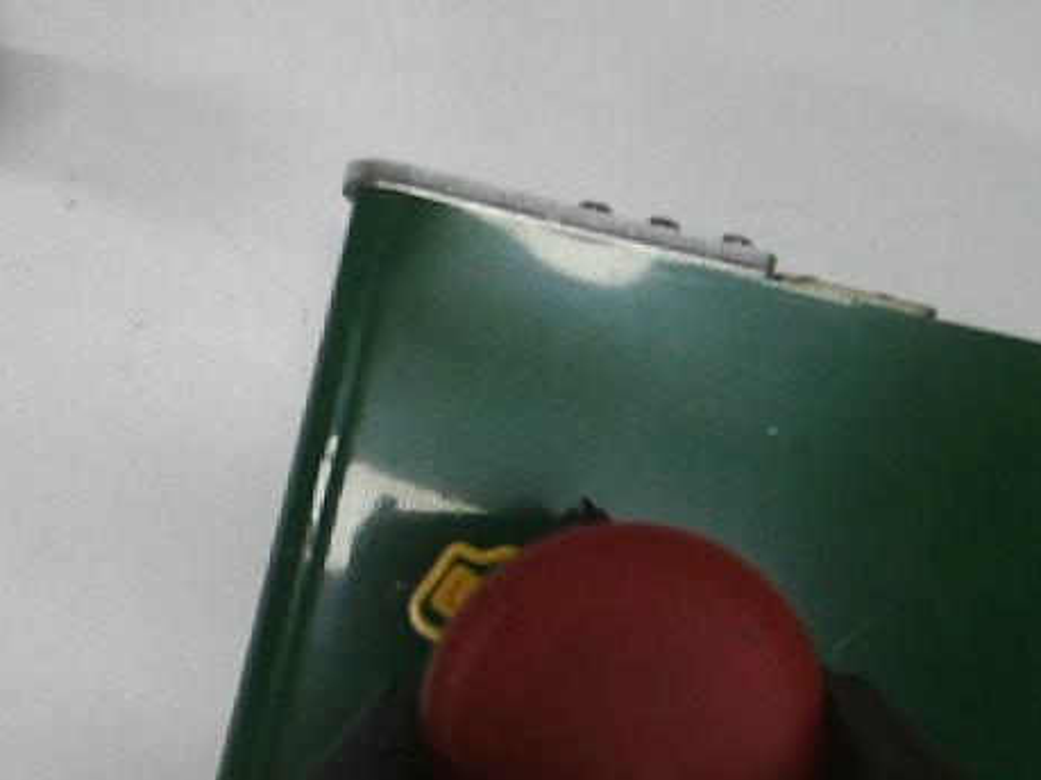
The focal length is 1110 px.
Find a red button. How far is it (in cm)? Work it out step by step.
Pixel: (622, 690)
Endpoints: (439, 776), (820, 681)
Size in the image = sqrt((820 - 439)**2 + (776 - 681)**2) = 393 px
Real size ~ 3.9 cm
Depth = focal length * real size / size in the image = 1110 * 3.9 / 393 = 11.0 cm
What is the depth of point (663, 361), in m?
0.208
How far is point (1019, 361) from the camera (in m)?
0.216
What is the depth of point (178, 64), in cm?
27.0
